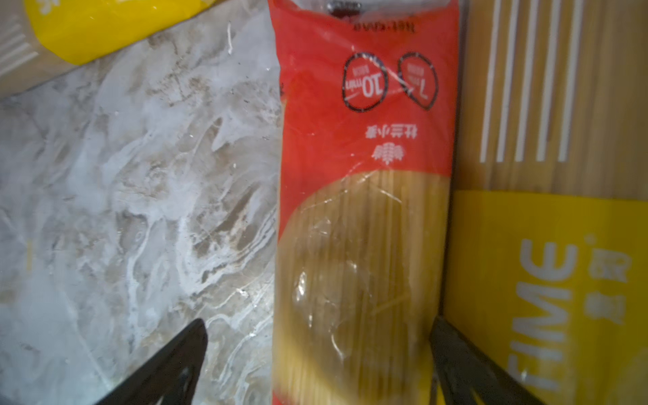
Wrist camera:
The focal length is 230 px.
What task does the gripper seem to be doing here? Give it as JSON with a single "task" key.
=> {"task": "picking up a package of noodles"}
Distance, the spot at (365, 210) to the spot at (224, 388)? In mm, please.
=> roughly 157 millimeters
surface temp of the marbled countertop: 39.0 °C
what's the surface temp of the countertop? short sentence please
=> The countertop's surface temp is 39.0 °C.
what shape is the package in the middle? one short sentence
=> It's a long, narrow rectangle.
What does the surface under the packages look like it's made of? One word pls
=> Marble
